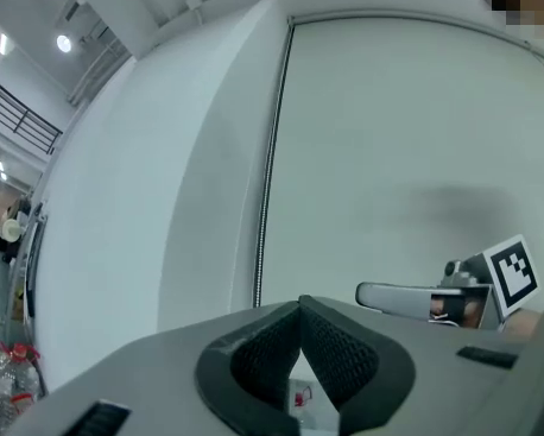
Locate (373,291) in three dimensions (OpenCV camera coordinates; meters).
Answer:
(0.098, 0.074, 0.152)

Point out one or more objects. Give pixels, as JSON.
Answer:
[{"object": "thin metal bead chain", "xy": [266, 184]}]

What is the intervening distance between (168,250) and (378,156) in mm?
429

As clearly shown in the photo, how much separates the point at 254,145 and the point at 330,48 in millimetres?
587

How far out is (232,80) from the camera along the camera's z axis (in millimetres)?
317

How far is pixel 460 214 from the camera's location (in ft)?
0.808

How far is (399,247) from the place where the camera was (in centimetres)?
28.3

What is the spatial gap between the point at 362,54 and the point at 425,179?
0.560m

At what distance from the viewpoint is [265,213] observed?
1.325 feet

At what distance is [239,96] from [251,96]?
2.47 inches

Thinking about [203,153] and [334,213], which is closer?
[203,153]

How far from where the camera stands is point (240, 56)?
13.12 inches

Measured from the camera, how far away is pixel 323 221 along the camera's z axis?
35.1cm

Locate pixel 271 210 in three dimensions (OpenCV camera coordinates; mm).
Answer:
(-2, -16, 402)

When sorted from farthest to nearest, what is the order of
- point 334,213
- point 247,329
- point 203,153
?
point 334,213 > point 203,153 > point 247,329

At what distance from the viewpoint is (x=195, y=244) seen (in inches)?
9.90

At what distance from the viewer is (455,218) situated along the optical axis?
24.9 cm

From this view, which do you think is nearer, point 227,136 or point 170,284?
point 170,284
